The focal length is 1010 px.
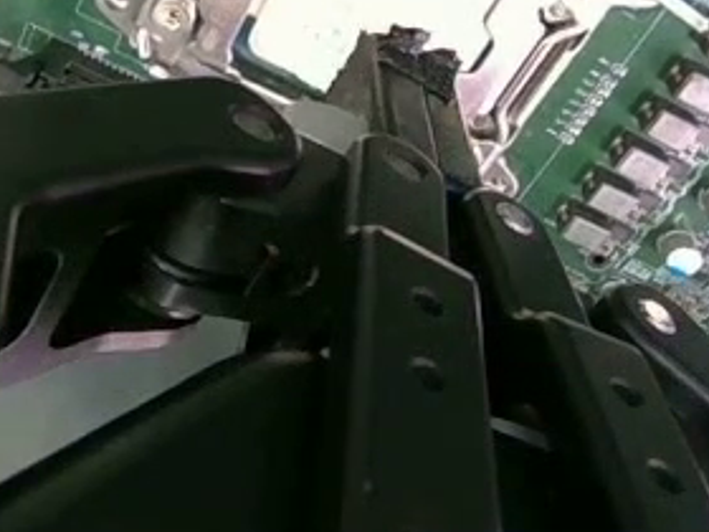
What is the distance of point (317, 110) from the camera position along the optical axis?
0.14m

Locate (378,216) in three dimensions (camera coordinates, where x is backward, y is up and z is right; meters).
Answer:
(-0.107, 0.005, 0.003)

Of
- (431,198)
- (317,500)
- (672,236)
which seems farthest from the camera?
(672,236)

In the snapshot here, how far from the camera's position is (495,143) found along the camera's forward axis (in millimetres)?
218

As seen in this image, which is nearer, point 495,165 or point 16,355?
point 16,355

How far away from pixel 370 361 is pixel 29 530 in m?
0.03

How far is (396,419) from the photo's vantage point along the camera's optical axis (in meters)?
0.08

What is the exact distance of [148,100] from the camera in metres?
0.11

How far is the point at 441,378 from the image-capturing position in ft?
0.28

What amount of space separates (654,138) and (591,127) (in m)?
0.01

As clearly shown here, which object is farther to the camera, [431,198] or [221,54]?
[221,54]

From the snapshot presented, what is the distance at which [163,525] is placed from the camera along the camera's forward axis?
0.07 m

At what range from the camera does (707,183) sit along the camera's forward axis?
0.23m

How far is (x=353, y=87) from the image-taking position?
154 mm

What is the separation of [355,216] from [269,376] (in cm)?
2.5

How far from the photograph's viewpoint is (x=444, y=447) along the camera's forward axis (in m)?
0.08

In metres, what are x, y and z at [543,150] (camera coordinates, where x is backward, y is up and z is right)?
(-0.223, 0.026, 0.042)

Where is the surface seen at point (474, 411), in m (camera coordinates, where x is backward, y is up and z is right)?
(-0.083, -0.012, 0.010)

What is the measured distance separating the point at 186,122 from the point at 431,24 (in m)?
0.10

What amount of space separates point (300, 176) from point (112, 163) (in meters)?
0.03

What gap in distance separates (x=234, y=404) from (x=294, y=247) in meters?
0.03

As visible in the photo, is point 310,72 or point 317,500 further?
point 310,72

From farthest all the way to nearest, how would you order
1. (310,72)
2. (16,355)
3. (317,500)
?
(310,72), (16,355), (317,500)
